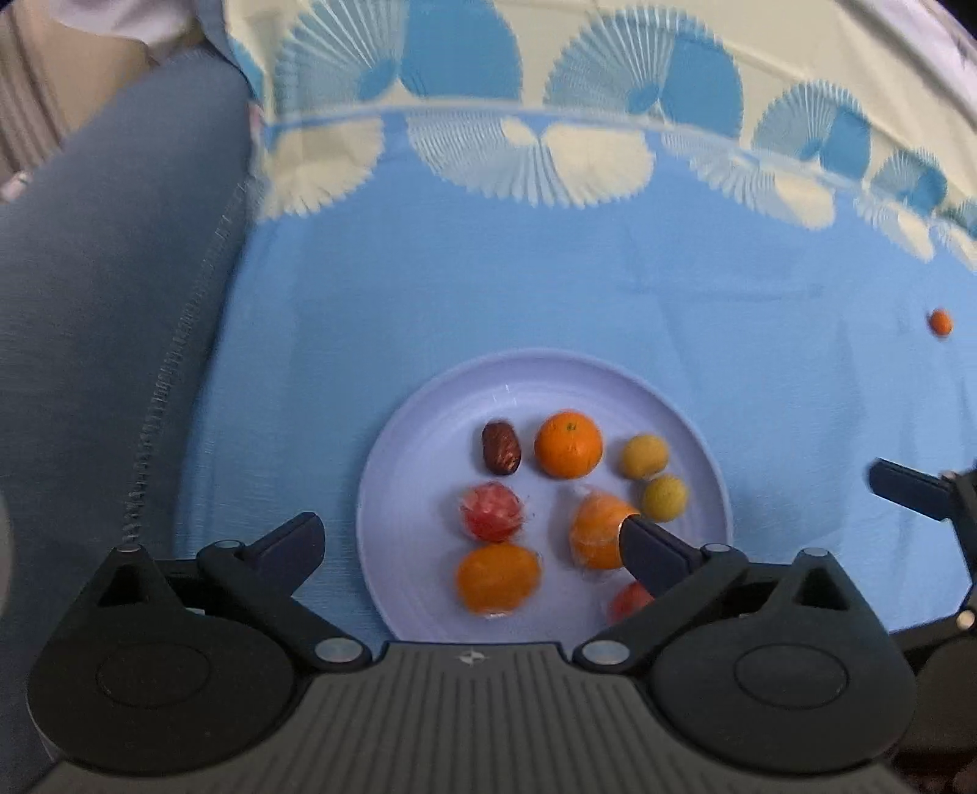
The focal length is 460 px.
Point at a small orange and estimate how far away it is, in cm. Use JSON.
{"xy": [568, 439], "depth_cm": 23.6}
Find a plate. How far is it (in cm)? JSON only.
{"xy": [412, 541], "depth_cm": 22.2}
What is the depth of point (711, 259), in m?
0.359
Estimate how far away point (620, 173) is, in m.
0.416
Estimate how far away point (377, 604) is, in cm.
18.9
